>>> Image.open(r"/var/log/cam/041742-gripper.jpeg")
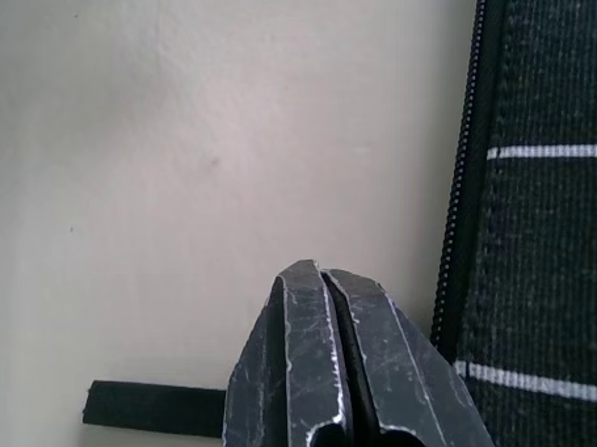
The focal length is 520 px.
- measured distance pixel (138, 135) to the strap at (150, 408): 8.3 centimetres
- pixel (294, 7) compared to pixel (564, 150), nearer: Pixel (564, 150)
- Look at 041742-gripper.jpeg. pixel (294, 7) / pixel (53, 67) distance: 9.2 centimetres
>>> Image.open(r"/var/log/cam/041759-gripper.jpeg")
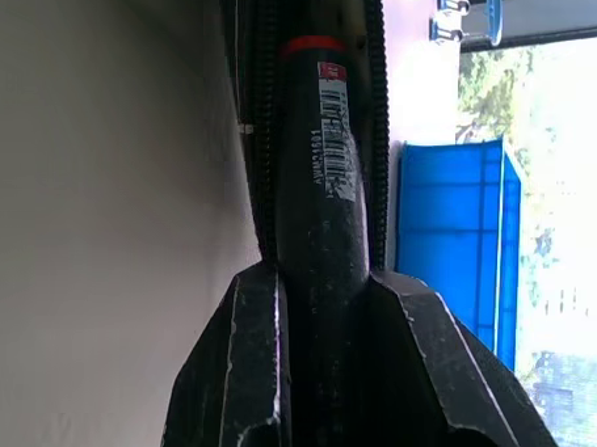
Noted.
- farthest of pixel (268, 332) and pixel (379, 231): Pixel (379, 231)
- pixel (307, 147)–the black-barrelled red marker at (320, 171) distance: 0.6 centimetres
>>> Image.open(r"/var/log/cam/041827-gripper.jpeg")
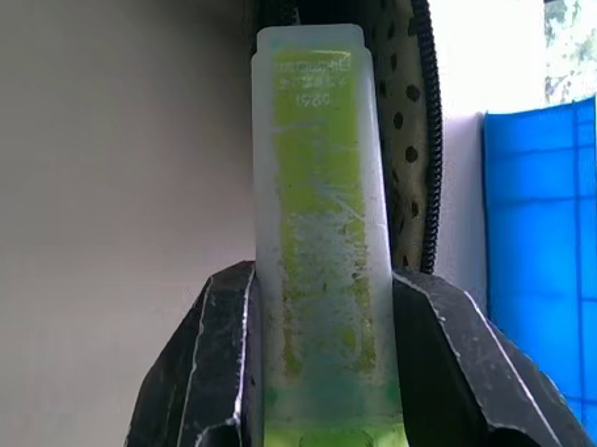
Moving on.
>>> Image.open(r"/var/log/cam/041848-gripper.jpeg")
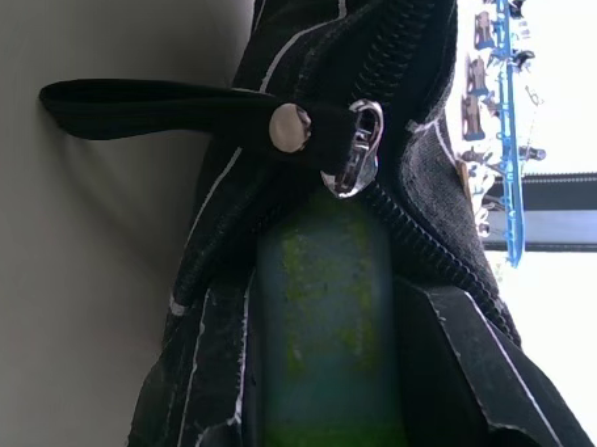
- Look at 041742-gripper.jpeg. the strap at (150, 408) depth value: 12.2 centimetres
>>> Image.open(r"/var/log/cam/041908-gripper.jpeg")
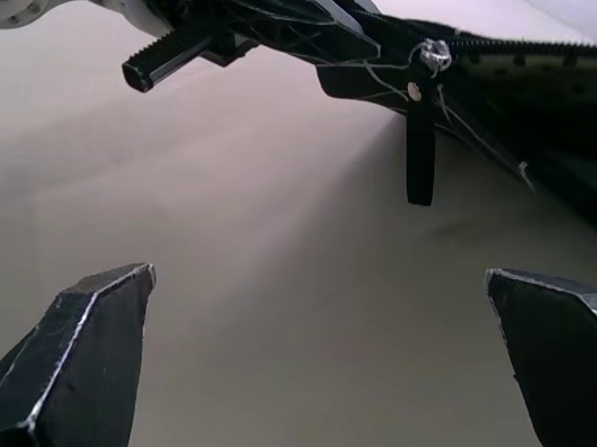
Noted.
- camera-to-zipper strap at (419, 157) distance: 22.2 centimetres
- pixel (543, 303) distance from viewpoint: 8.5 centimetres
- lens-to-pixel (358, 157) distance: 27.4 centimetres
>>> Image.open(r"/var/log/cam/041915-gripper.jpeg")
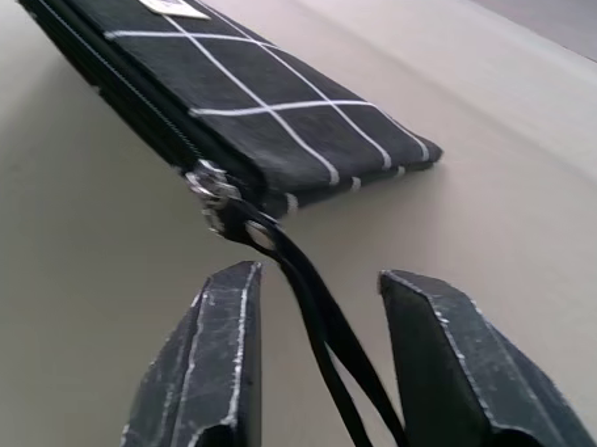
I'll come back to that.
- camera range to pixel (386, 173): 16.8 centimetres
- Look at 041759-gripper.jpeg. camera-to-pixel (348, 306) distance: 8.2 centimetres
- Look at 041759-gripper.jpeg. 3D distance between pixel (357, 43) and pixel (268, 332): 6.9 centimetres
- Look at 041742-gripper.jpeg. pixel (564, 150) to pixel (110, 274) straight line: 11.7 centimetres
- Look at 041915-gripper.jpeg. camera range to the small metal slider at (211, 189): 10.5 centimetres
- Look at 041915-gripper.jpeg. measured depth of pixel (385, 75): 25.4 centimetres
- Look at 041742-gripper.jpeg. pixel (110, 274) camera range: 14.4 centimetres
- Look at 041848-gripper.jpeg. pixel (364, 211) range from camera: 8.2 centimetres
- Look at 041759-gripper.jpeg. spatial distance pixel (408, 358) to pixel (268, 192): 5.1 centimetres
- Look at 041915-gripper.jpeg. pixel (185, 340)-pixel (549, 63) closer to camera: Pixel (185, 340)
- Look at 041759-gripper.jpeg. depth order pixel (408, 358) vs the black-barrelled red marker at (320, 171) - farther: The black-barrelled red marker at (320, 171)
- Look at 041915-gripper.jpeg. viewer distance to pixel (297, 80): 17.0 centimetres
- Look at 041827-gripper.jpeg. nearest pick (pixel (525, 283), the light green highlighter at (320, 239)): The light green highlighter at (320, 239)
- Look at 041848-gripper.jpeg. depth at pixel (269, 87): 8.4 centimetres
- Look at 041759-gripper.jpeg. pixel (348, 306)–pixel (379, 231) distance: 3.1 centimetres
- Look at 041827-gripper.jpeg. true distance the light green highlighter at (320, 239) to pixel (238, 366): 3.0 centimetres
